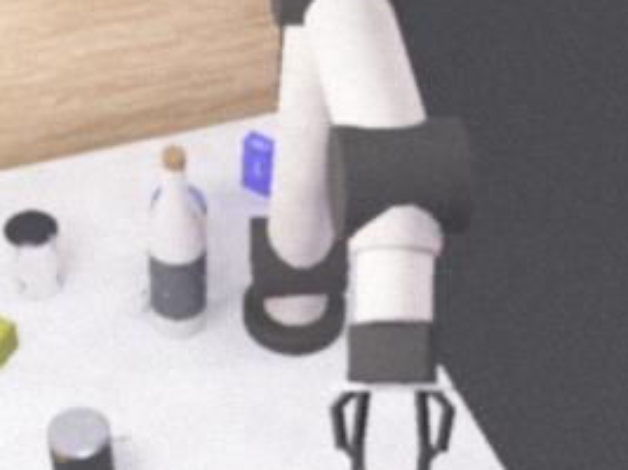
The camera sees the surface at (55, 243) at a depth of 1.7m.
Of the can near (81, 454) and the surface at (194, 299), the more remote from the camera is the surface at (194, 299).
The distance between the camera and the bottle near (177, 254) comes out to 1.6m.
The z-distance from the camera to the surface at (337, 170) is 1.2m.
Looking through the camera, the surface at (346, 276) is about 1.6m away.
The photo places the surface at (462, 273) at a depth of 3.0m.
Seen from the camera, the surface at (259, 158) lies at a depth of 1.9m.
Seen from the camera, the surface at (306, 95) lies at a depth of 1.4m.
